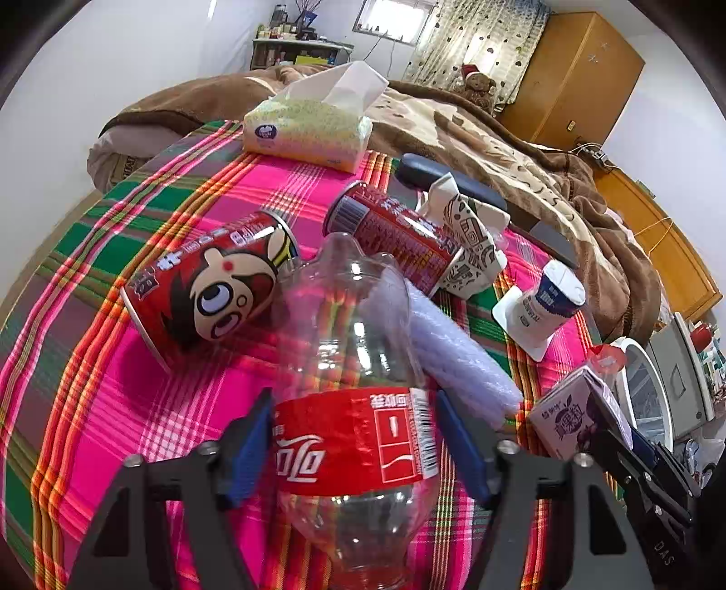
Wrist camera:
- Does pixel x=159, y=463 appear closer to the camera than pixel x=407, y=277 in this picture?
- yep
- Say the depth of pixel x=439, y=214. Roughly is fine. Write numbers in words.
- nineteen centimetres
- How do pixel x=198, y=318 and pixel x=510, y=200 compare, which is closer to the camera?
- pixel x=198, y=318
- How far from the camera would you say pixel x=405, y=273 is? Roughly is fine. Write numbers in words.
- sixteen centimetres
